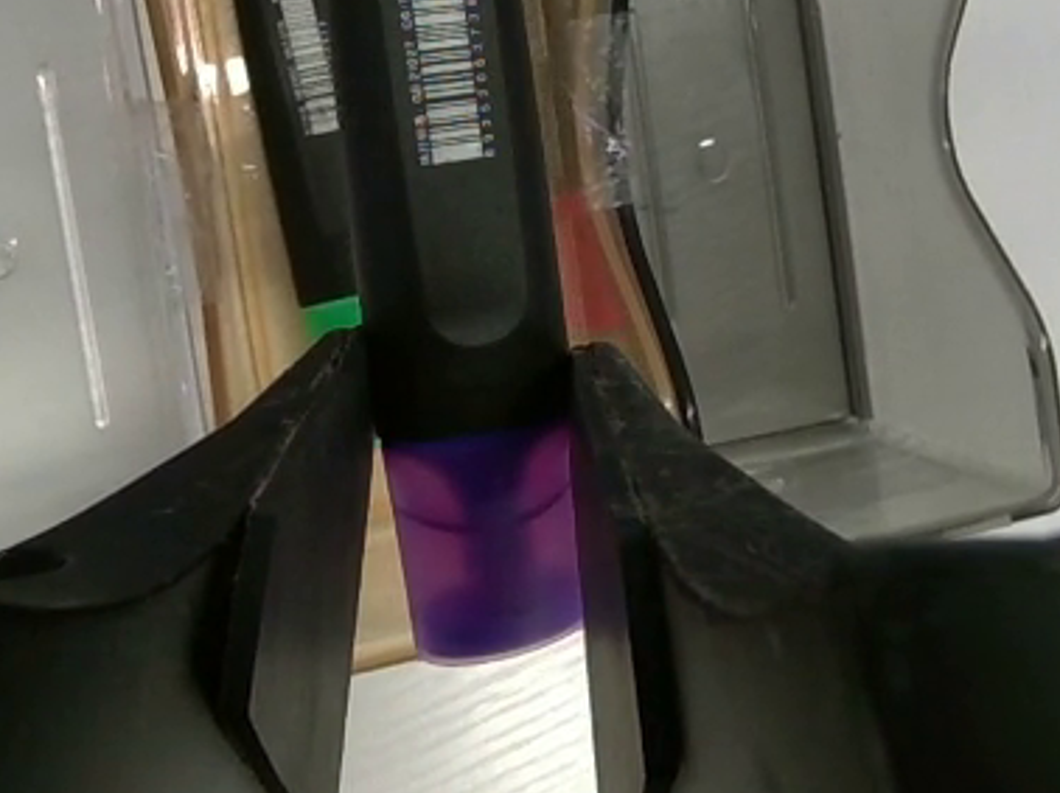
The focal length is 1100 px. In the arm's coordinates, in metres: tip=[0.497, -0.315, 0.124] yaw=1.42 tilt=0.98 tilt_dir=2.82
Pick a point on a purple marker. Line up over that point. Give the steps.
Purple marker: pixel (455, 250)
Where the gripper would land: (472, 358)
Error right in the picture ≈ -0.005 m
Error up in the picture ≈ 0.013 m
Picture right, in the arm's axes = (cos(yaw), sin(yaw)) = (cos(1.42), sin(1.42)) = (0.150, 0.989)
Picture up, in the arm's axes = (-sin(yaw), cos(yaw)) = (-0.989, 0.150)
Move = error right × picture right + error up × picture up = -0.005 × (0.150, 0.989) + 0.013 × (-0.989, 0.150) = (-0.014, -0.003) m
Target = tip + move = (0.497, -0.315) + (-0.014, -0.003) = (0.483, -0.318) m
Length of the move = √((-0.014)² + (-0.003)²) = 0.014 m
Already lined up (within 0.02 m)? 0.014 < 0.02, so yes
